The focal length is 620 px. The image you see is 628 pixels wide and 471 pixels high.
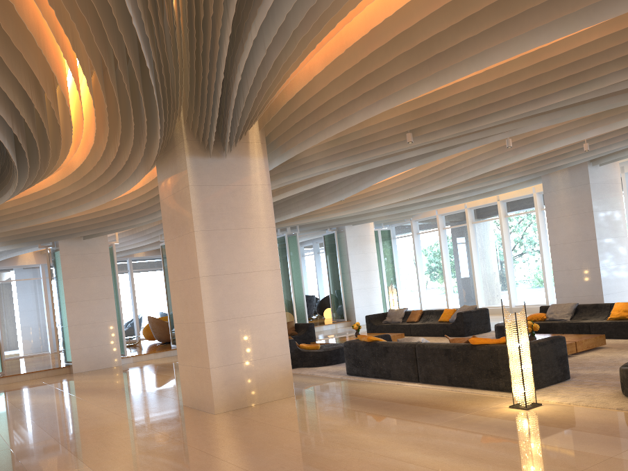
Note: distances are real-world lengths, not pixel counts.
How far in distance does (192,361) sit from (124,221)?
6876mm

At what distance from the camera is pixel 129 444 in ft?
23.3

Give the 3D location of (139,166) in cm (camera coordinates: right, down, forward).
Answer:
(-269, -106, 976)

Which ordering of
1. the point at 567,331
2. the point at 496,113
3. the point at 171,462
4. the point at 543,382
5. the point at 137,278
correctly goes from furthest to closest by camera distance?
the point at 137,278
the point at 567,331
the point at 496,113
the point at 543,382
the point at 171,462

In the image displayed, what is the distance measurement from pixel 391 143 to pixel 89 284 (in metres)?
10.7

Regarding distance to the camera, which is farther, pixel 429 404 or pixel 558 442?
pixel 429 404

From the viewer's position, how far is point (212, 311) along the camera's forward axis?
27.8ft

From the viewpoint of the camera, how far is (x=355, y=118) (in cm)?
770

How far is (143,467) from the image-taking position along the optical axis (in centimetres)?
604

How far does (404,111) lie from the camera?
8.68 meters

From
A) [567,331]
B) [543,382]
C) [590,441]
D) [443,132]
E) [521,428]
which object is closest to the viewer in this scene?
[590,441]

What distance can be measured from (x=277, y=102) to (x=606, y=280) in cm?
904

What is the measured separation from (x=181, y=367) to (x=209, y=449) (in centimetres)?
300

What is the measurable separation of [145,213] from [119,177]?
12.7ft

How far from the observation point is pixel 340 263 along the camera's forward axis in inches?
863

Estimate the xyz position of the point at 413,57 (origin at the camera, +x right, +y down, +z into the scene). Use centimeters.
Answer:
(101, -179, 627)

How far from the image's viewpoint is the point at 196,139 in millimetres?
8678

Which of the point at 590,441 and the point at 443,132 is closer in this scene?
the point at 590,441

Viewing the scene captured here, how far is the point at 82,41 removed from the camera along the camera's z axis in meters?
5.43

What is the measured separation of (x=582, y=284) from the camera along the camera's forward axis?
13.6 m

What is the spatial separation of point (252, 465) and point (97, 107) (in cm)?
598

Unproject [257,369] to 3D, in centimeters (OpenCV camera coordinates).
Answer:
(-81, 190, 869)

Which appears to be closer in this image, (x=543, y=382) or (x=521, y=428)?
(x=521, y=428)
